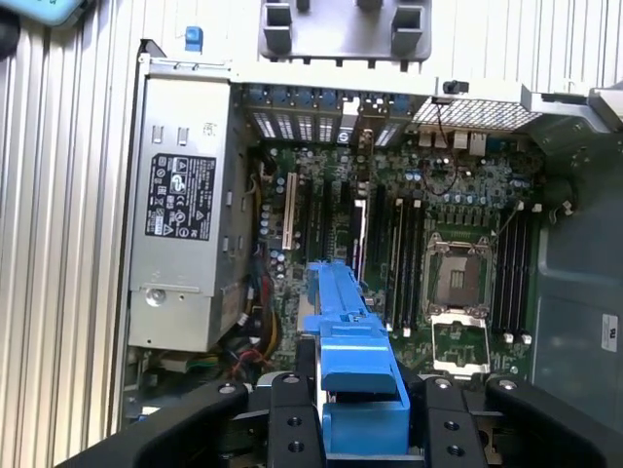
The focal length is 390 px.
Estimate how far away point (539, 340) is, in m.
0.431
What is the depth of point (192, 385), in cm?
35.2
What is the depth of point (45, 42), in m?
0.475
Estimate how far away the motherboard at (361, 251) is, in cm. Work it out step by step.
Actual size ≈ 31.4 cm
Opposite edges: (263, 247), (535, 260)
Size in the image = sqrt((535 - 263)^2 + (260 - 247)^2) = 272 px
Distance = focal length * actual size / size in the image = 390 * 31.4 / 272 = 45.0 cm
